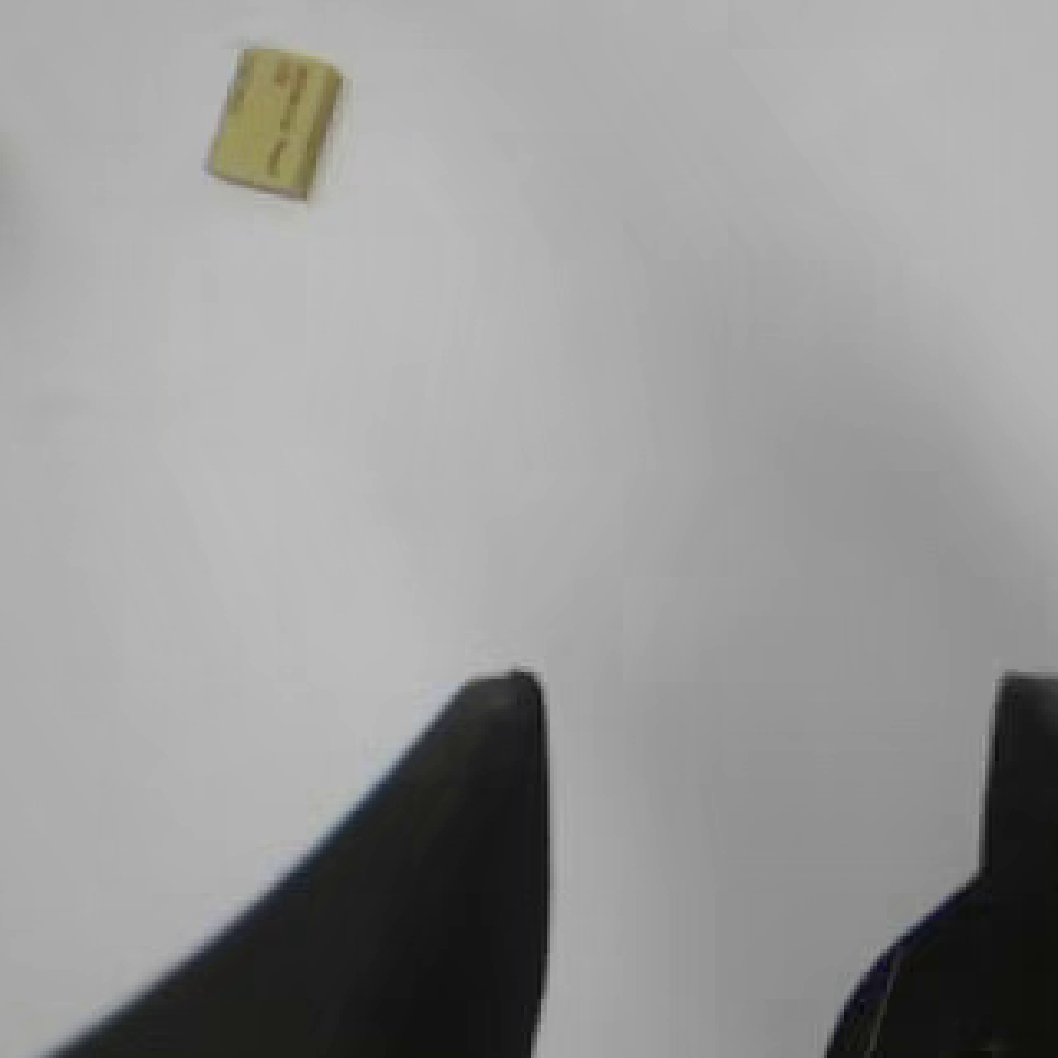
length the yellow eraser at (285, 97) please
Use metres.
Answer: 0.032 m
Could you tell me the width of the yellow eraser at (285, 97)?
(A) 0.203 m
(B) 0.097 m
(C) 0.047 m
(D) 0.022 m
Answer: D
I'd like the distance from the camera to the yellow eraser at (285, 97).
(A) 0.373 m
(B) 0.225 m
Answer: A
